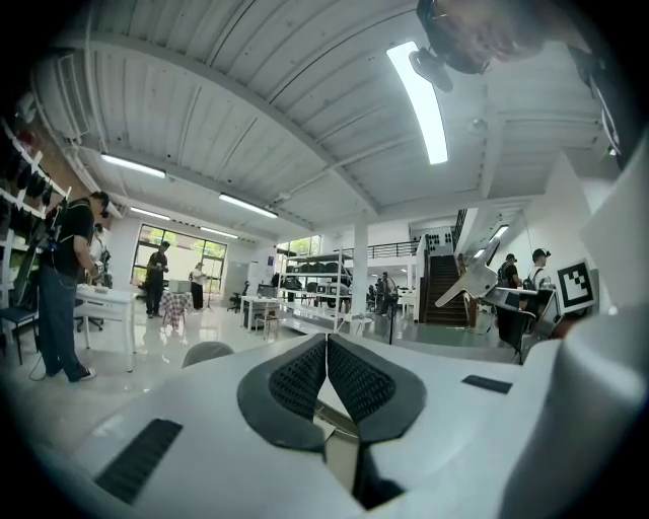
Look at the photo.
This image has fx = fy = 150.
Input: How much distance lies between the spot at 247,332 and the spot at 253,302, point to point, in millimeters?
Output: ~663 millimeters
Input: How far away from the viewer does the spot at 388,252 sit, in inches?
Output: ~320.2 inches
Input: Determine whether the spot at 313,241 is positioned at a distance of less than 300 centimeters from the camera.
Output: No
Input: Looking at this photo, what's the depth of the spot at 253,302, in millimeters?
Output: ~3091 millimeters
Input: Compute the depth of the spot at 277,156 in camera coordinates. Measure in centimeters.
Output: ~187.4 centimeters
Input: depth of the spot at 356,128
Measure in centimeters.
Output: ~137.9 centimeters
